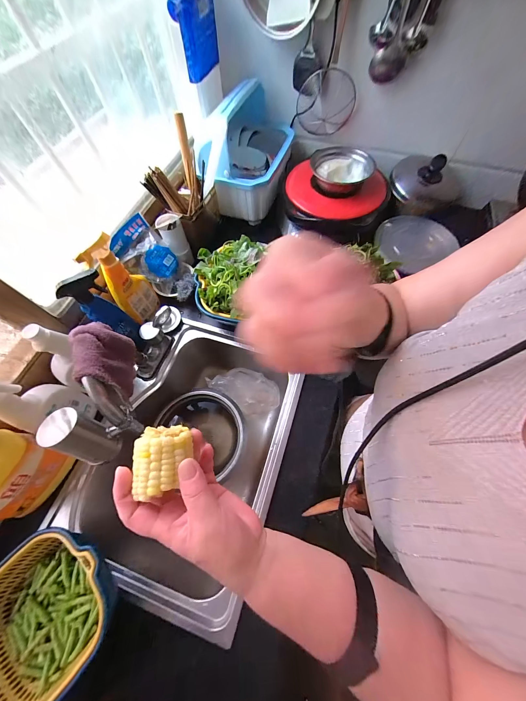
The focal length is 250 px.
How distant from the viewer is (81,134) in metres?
0.583

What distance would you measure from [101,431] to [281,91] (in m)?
1.036

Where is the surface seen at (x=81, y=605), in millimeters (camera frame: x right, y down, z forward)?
(-299, 419, 405)

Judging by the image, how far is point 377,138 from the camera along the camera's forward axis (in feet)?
2.730

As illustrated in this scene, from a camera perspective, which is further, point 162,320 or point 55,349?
point 162,320

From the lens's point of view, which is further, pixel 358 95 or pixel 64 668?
pixel 358 95

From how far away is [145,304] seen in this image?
654mm

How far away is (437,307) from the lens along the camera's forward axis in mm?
261

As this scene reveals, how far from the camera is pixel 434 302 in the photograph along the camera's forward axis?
0.864 ft

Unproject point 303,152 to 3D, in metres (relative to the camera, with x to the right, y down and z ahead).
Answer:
(0.143, -0.695, 0.863)

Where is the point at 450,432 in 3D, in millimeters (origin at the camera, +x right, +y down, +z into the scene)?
(158, 69, 207)

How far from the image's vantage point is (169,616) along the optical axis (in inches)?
17.11

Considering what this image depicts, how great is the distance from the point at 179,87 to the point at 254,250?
1.875 feet

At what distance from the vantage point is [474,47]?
0.659 m

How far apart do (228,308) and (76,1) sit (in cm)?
75.4

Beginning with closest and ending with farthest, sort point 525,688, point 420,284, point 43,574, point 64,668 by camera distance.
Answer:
point 525,688
point 420,284
point 64,668
point 43,574

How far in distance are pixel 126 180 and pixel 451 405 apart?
50.10 inches

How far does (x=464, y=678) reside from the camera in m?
0.186

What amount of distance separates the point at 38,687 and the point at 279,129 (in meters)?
1.420

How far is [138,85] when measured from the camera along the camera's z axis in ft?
2.335

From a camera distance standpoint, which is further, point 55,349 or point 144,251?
point 144,251

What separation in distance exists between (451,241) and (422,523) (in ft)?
2.703

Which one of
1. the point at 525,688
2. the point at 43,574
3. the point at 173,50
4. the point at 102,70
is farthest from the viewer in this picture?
the point at 102,70
